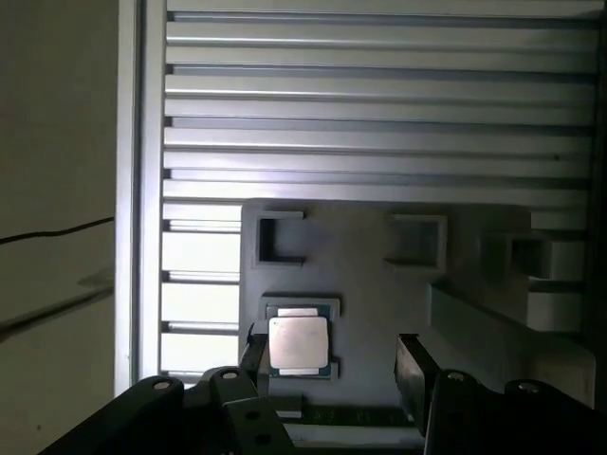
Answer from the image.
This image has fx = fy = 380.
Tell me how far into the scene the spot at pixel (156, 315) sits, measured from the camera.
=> approx. 29.2 cm
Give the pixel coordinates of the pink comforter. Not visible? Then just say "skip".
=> skip
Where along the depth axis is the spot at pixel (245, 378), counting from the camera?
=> approx. 10.9 cm
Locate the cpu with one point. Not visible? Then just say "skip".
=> (299, 344)
